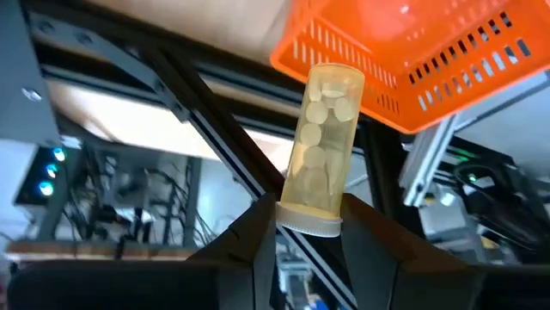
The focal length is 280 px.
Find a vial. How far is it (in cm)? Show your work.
Position in the image: (308, 206)
Opposite edges: (306, 233), (333, 64)
Span in pixels = sqrt((333 - 306)^2 + (233 - 64)^2) = 171 px
True span: about 6.8 cm
Depth = focal length * true span / span in pixels = 280 * 6.8 / 171 = 11.1 cm
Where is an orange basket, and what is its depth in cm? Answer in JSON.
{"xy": [440, 52], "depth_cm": 22.6}
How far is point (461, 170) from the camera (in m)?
0.40
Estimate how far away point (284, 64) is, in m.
0.17
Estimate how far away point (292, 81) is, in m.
0.25
